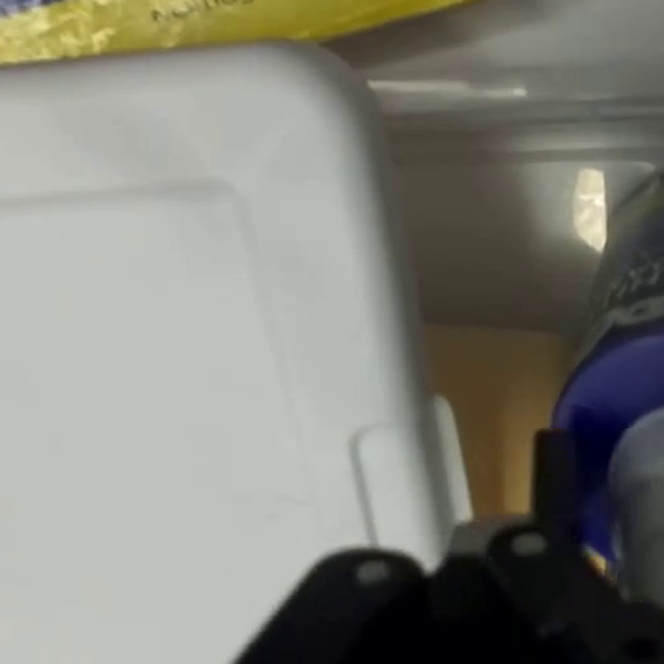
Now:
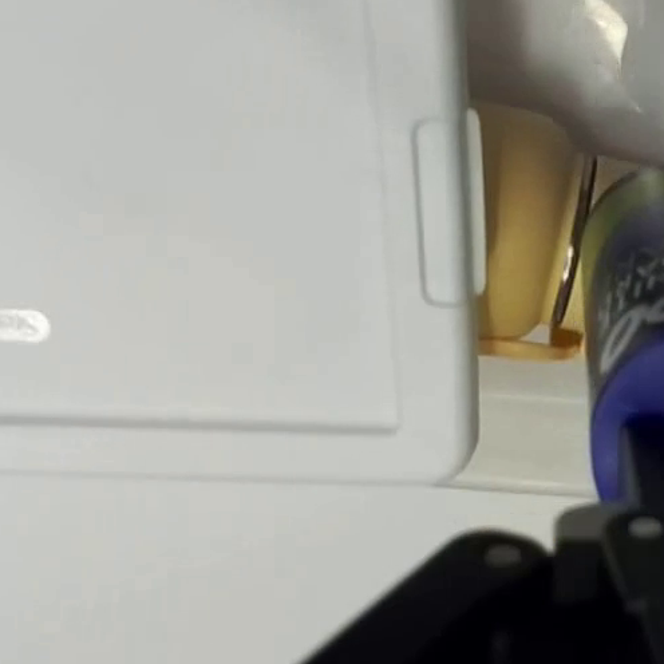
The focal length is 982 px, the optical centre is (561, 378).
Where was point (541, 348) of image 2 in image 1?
out of view
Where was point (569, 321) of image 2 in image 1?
hidden
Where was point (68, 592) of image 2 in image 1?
out of view
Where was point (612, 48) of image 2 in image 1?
hidden
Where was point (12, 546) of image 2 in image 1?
out of view
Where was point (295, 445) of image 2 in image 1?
out of view
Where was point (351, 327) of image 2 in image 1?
out of view
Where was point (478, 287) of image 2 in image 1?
hidden
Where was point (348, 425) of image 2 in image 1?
out of view
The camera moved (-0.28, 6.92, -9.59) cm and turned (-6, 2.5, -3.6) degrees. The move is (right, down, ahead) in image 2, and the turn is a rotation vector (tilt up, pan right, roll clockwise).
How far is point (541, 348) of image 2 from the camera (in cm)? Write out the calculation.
Match in image 1: out of view, so can't triangulate
Estimated depth ≈ 36.7 cm
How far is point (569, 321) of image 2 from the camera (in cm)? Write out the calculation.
Match in image 1: hidden, so can't triangulate
Estimated depth ≈ 36.7 cm
